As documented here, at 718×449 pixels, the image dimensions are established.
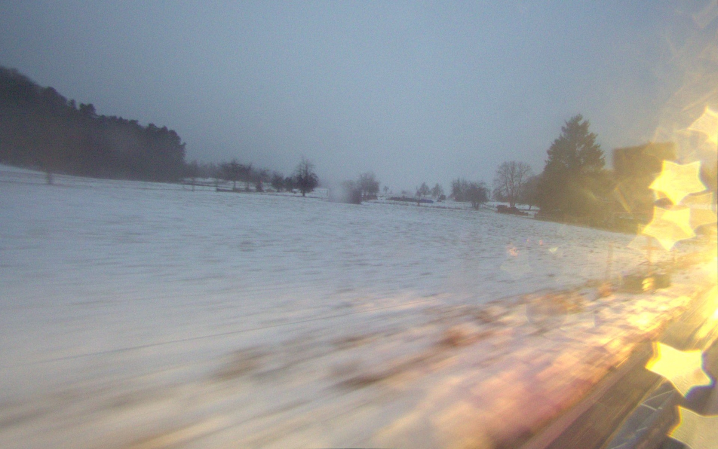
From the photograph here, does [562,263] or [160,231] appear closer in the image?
[160,231]

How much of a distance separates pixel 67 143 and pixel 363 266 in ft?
151

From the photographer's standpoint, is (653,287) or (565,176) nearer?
(653,287)

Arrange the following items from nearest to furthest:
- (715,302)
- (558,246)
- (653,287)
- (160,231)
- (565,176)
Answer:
(715,302) → (653,287) → (160,231) → (558,246) → (565,176)

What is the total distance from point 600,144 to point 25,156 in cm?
7836

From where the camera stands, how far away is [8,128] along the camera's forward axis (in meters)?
39.2

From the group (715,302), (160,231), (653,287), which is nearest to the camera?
(715,302)

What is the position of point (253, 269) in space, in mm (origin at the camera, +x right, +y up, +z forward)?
(-2266, -1054, 8340)

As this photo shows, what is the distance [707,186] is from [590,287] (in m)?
81.4

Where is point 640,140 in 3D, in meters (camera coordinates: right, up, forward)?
(7.09, 1.89, 9.19)

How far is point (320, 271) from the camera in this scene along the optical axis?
28.8 ft

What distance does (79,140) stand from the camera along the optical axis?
39.5 metres

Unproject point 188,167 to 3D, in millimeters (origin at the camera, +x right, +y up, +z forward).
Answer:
(-30753, 9462, 69031)

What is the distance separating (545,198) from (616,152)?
63.0m

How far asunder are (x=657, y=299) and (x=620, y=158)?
3.91 m

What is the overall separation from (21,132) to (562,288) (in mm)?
52950

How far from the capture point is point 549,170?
2588 inches

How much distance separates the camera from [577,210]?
6791 cm

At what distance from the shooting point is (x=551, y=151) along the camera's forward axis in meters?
67.0

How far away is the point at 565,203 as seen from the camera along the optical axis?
61.0 meters

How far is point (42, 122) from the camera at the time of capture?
3929cm

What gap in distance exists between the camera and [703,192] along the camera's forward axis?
65444 millimetres
